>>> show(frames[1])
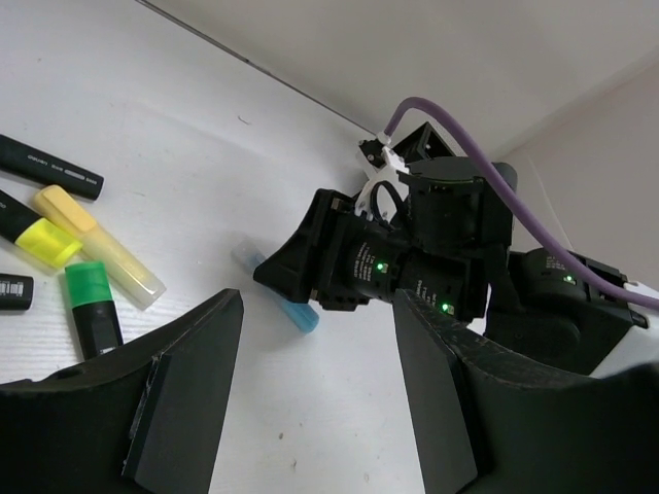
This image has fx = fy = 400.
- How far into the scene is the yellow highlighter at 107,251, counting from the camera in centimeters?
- 30.8 centimetres
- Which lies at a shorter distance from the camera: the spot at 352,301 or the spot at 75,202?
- The spot at 75,202
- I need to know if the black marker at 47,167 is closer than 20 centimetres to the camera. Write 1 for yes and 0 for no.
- 0
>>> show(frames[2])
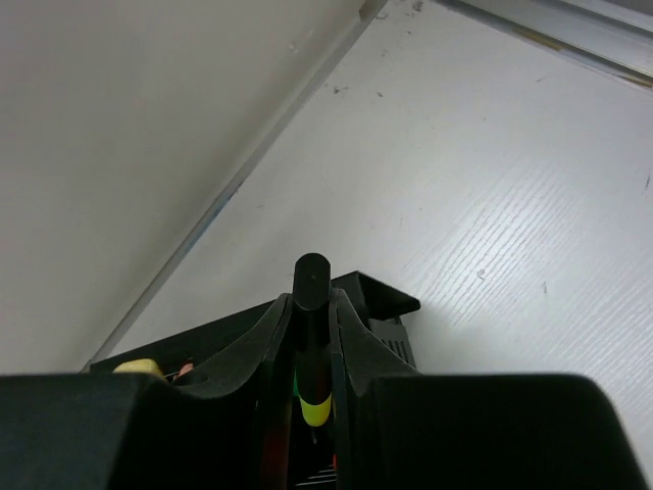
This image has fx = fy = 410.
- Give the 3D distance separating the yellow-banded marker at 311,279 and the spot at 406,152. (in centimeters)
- 23.1 centimetres
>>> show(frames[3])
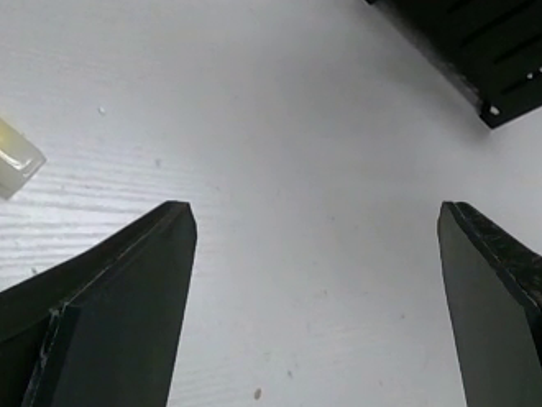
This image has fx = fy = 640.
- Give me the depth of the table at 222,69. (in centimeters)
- 40.9 centimetres
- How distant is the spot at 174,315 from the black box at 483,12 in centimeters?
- 44.3 centimetres
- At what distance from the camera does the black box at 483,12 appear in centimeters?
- 49.4 centimetres
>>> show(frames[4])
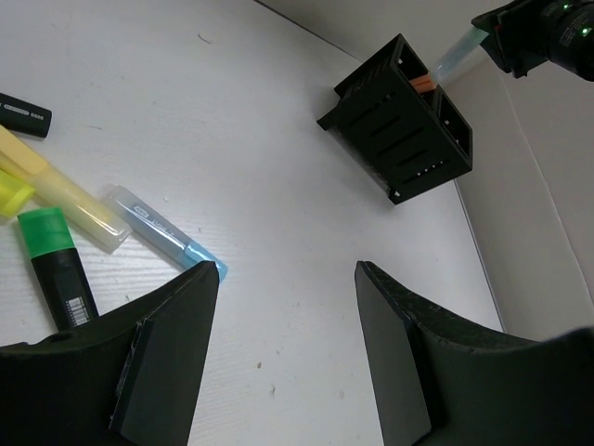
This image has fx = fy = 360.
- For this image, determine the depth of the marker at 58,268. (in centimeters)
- 23.9 centimetres
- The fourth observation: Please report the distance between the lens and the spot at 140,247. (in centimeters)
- 29.6 centimetres
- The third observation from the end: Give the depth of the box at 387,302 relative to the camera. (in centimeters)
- 24.6 centimetres
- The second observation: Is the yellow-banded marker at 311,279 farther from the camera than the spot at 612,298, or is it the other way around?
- The spot at 612,298
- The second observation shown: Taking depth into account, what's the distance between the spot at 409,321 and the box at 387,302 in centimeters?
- 6.4 centimetres
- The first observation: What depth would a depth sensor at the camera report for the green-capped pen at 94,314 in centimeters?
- 28.0 centimetres
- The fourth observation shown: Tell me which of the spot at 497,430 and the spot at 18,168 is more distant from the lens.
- The spot at 18,168
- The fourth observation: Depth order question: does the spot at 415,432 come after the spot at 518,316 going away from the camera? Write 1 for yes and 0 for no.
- 0
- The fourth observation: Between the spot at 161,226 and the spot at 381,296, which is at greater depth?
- The spot at 161,226
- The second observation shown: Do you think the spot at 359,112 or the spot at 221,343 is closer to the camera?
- The spot at 221,343
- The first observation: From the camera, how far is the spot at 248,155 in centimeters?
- 48.6 centimetres
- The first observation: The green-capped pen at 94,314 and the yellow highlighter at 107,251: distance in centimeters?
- 5.3 centimetres
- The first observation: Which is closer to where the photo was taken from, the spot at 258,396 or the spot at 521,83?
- The spot at 258,396
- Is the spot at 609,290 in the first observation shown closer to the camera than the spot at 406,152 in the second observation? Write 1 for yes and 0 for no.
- 1
